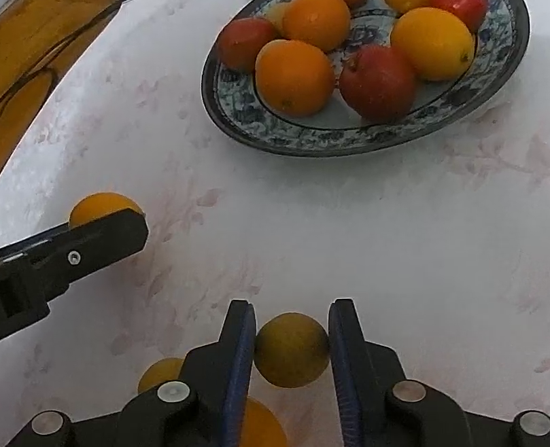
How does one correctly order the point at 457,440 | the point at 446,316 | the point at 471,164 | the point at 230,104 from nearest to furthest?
the point at 457,440 < the point at 446,316 < the point at 471,164 < the point at 230,104

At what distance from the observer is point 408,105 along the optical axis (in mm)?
158

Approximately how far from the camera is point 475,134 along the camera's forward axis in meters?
0.156

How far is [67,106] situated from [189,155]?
7.36 inches

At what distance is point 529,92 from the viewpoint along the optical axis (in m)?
0.153

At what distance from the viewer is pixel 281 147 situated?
171 mm

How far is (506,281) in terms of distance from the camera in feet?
0.410

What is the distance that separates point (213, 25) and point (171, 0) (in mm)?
112

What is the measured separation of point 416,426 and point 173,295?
132 millimetres

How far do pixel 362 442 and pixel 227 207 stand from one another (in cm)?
13.7

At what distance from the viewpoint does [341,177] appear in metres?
0.174

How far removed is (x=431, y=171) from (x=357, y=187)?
0.102 feet

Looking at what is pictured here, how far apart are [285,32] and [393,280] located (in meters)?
0.139

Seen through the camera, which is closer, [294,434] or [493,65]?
[294,434]

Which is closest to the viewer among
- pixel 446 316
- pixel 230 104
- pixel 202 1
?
pixel 446 316

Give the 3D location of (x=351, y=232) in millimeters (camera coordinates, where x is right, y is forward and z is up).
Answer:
(29, 159, -4)

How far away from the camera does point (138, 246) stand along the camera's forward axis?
0.541ft

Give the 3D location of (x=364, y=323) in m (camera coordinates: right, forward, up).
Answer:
(0.031, 0.140, -0.035)

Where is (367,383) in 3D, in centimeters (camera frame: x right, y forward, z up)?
(1.9, 8.1, -3.3)

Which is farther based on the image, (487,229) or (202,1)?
(202,1)

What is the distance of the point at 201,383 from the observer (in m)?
0.086

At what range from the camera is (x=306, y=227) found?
0.169 meters

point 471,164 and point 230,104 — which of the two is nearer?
point 471,164
